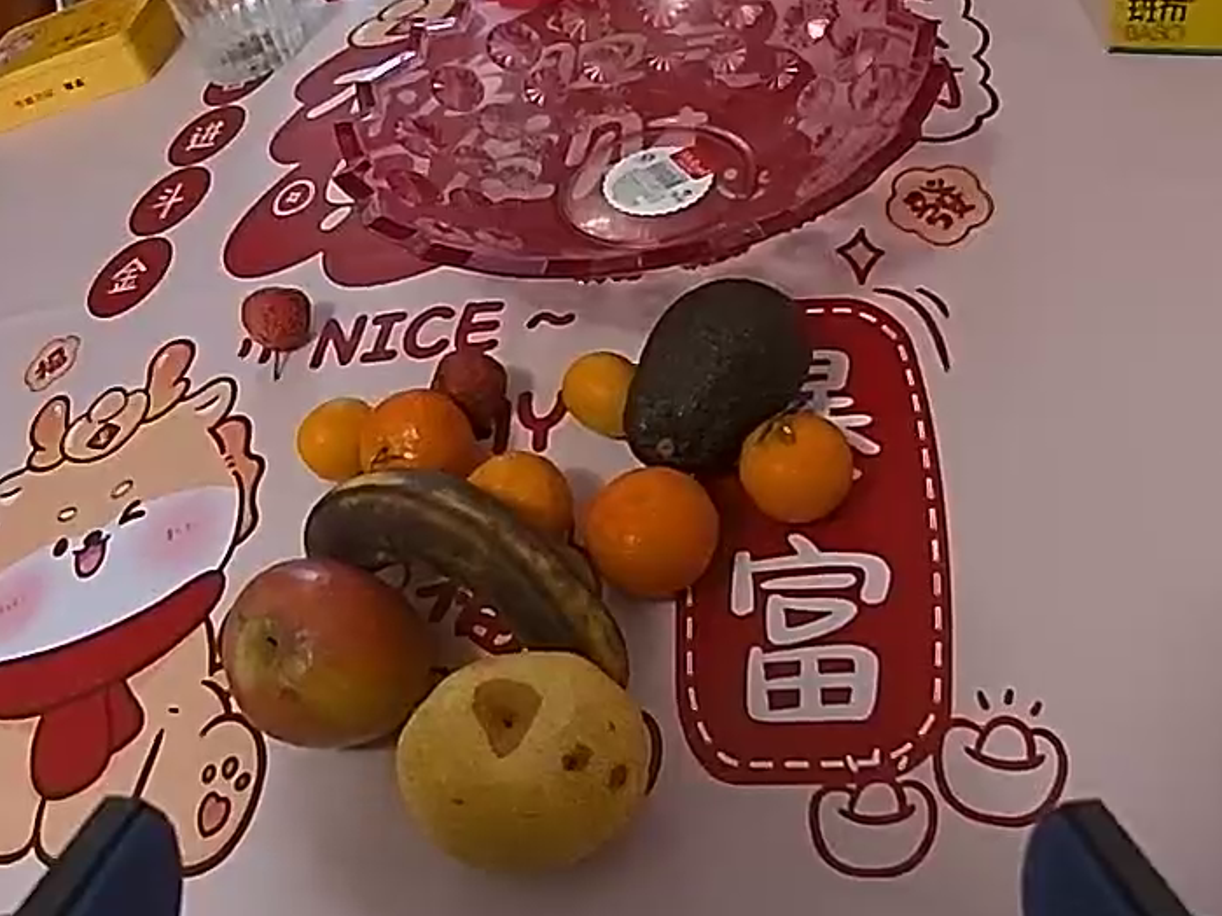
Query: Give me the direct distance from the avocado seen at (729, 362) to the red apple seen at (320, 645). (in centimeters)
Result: 16.8 cm
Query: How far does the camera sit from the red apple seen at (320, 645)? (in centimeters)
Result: 32.9 cm
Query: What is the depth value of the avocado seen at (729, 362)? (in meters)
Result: 0.368 m
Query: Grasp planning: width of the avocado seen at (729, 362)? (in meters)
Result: 0.052 m
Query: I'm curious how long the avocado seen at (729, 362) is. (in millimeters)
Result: 79 mm
